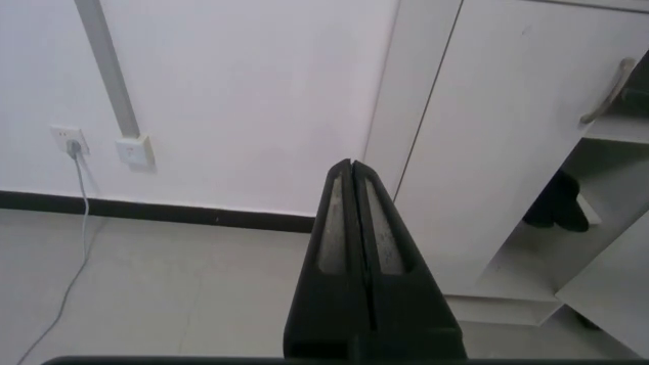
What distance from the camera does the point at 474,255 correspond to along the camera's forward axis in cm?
72.7

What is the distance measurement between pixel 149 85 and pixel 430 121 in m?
0.64

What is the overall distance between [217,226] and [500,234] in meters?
0.79

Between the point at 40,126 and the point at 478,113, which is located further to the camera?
the point at 40,126

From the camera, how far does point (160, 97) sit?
2.586ft

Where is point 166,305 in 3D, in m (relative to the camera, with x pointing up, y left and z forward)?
(-0.323, 0.416, 0.862)

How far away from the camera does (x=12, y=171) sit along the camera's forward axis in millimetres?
917

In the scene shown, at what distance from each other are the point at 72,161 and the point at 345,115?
29.69 inches

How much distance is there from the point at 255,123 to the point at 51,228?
705mm

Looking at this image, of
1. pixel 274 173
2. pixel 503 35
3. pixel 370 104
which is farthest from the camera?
pixel 274 173

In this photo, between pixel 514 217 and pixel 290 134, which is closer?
pixel 514 217

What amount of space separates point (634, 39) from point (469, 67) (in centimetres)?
21.4

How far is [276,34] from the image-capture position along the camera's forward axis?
0.71m

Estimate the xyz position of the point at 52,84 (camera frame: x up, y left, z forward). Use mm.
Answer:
(228, 631, 763)

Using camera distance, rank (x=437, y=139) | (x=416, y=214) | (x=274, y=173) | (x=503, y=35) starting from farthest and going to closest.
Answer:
(x=274, y=173) > (x=416, y=214) > (x=437, y=139) > (x=503, y=35)

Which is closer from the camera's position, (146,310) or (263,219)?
(146,310)

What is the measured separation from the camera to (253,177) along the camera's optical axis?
0.94m

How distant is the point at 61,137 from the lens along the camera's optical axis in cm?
84.9

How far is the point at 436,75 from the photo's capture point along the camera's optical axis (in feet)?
1.48

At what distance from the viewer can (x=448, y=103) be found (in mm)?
479

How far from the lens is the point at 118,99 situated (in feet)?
2.54

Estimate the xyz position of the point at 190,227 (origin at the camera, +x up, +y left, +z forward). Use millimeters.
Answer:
(-140, 415, 1026)

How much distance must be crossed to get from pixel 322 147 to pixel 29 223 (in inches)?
35.41
